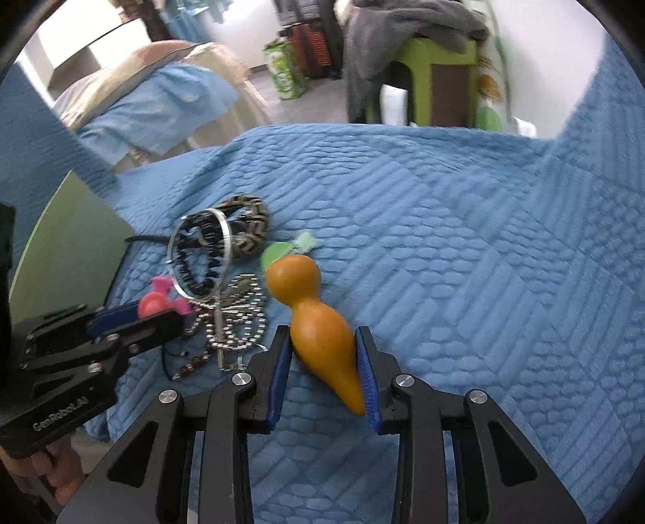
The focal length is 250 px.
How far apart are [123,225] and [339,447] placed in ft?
0.912

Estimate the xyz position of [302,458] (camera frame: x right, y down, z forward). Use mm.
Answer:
(-9, 101, 103)

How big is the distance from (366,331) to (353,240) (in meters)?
0.064

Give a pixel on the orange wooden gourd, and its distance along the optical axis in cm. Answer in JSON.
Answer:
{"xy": [318, 318], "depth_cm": 10.7}

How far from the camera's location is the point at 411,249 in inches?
5.75

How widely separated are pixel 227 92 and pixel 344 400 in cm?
78.2

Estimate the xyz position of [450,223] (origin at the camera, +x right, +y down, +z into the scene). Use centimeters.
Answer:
(8.8, -3.1, 14.9)

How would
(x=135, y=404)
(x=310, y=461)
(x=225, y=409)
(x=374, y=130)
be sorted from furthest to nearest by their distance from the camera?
(x=374, y=130) > (x=135, y=404) > (x=310, y=461) > (x=225, y=409)

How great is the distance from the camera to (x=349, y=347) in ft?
0.349

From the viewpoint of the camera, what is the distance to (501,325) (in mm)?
113

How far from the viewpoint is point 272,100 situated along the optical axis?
1.231 m

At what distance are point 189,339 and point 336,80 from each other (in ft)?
5.337

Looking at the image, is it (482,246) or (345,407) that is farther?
(482,246)

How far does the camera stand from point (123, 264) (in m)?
0.205

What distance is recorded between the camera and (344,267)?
0.490 feet

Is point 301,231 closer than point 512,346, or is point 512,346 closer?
point 512,346

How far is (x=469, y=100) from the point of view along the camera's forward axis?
476 millimetres

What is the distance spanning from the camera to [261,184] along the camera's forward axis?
197mm
